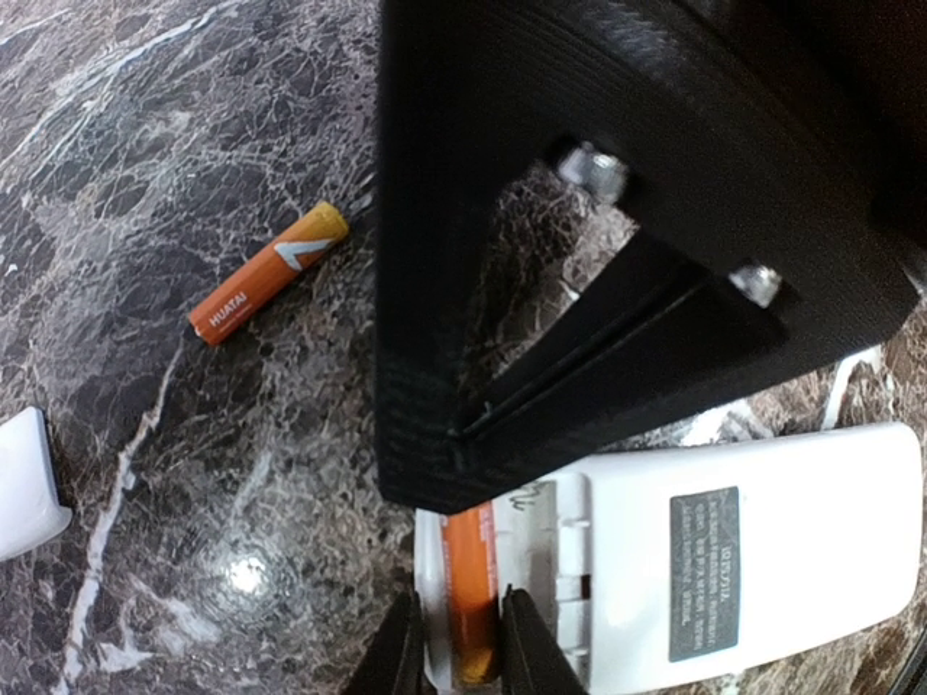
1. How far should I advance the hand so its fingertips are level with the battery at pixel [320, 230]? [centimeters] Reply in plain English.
Close to 4.8 centimeters.
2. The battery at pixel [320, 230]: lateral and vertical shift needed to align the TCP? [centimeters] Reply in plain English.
Needs 3.3 centimeters to the left and 6.7 centimeters up to point at the battery at pixel [320, 230].
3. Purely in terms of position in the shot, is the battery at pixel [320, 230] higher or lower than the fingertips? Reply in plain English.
In the shot, the battery at pixel [320, 230] appears higher than the fingertips.
